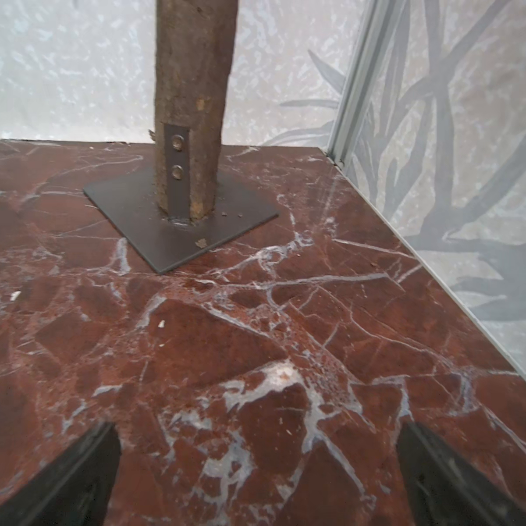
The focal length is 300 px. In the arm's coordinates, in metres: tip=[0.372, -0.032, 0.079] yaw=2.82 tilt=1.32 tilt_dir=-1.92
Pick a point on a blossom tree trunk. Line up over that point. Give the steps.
Blossom tree trunk: at (194, 91)
Where the gripper would land: (243, 498)
Error right in the picture ~ -0.055 m
Error up in the picture ~ 0.204 m
Picture right, in the arm's axes = (cos(yaw), sin(yaw)) = (cos(2.82), sin(2.82)) = (-0.949, 0.316)
Picture up, in the arm's axes = (-sin(yaw), cos(yaw)) = (-0.316, -0.949)
Move = error right * picture right + error up * picture up = -0.055 * (-0.949, 0.316) + 0.204 * (-0.316, -0.949) = (-0.012, -0.211) m
Goal = tip + move = (0.372, -0.032) + (-0.012, -0.211) = (0.360, -0.243) m
Length of the move = sqrt((-0.012)**2 + (-0.211)**2) = 0.211 m
Lined up before the move (within 0.02 m)? 0.211 >= 0.02, so no
